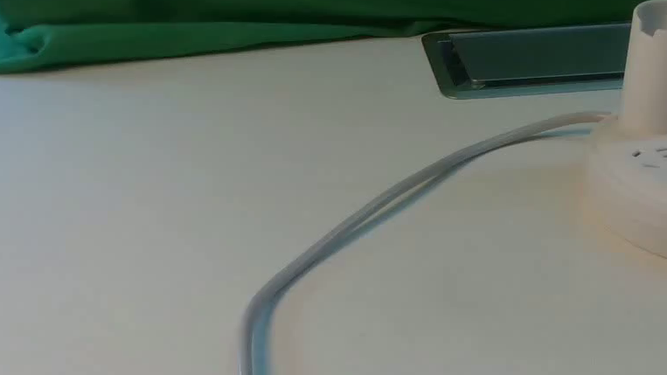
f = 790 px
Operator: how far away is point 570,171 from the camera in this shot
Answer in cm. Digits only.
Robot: 40.7
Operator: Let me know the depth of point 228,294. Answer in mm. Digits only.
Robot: 349
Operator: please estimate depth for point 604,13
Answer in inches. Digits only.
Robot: 22.1
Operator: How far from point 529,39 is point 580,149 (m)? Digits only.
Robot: 0.145
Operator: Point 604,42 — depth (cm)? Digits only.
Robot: 53.5
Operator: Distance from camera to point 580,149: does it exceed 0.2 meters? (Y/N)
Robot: Y
